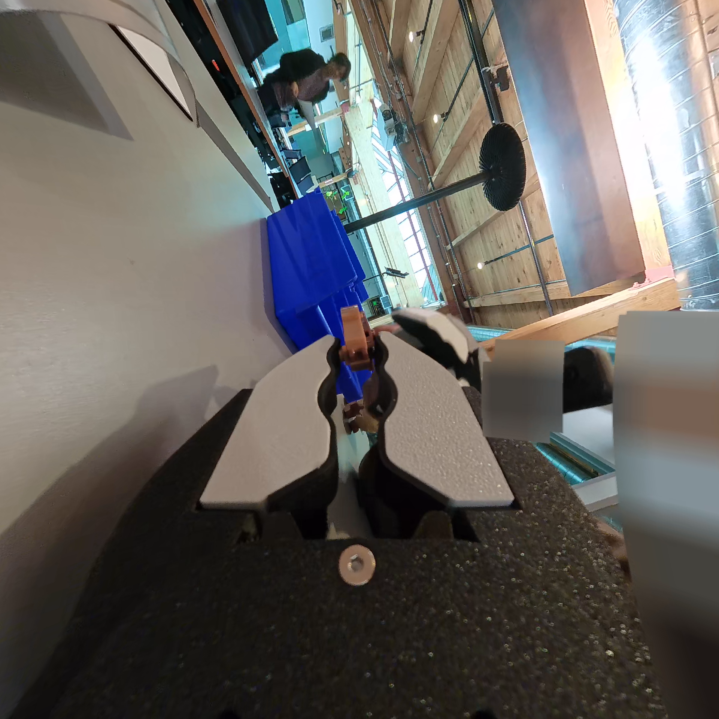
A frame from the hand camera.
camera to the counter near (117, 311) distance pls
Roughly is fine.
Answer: approx. 119 mm
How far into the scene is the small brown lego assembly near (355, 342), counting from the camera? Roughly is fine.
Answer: approx. 124 mm
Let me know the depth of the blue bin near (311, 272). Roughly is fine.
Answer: approx. 365 mm
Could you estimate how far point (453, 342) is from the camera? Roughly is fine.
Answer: approx. 224 mm
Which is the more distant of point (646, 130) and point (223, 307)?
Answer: point (646, 130)
